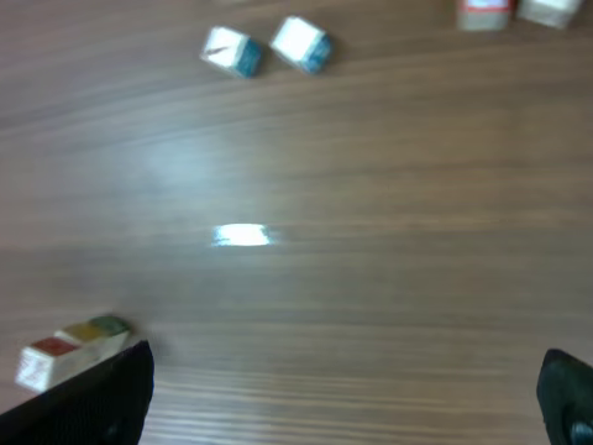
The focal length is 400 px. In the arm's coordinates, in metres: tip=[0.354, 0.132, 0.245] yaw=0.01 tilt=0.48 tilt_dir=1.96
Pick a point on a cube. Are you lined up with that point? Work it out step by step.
Cube: at (302, 45)
Going straight down, the gripper lands at: (403, 266)
Gap right in the image ≈ -0.083 m
Gap up in the image ≈ 0.187 m
Image right, in the arm's axes = (cos(yaw), sin(yaw)) = (cos(0.01), sin(0.01)) = (1.000, 0.010)
Image up, in the arm's axes = (-sin(yaw), cos(yaw)) = (-0.010, 1.000)
Move = gap right × image right + gap up × image up = -0.083 × (1.000, 0.010) + 0.187 × (-0.010, 1.000) = (-0.085, 0.186) m
Goal = tip + move = (0.354, 0.132) + (-0.085, 0.186) = (0.269, 0.318) m
Distance to move = √((-0.085)² + 0.186²) = 0.205 m
Lined up (within 0.02 m)? 0.205 ≥ 0.02, so no
